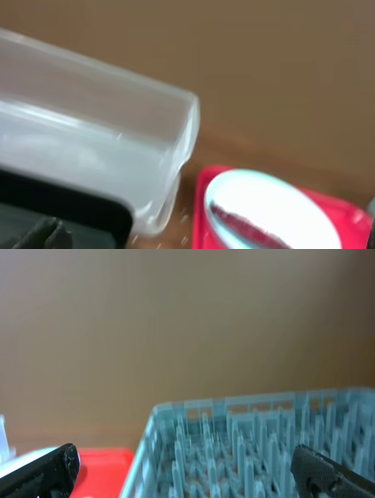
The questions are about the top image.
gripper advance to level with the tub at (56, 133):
31.0 centimeters
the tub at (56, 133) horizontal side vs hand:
left
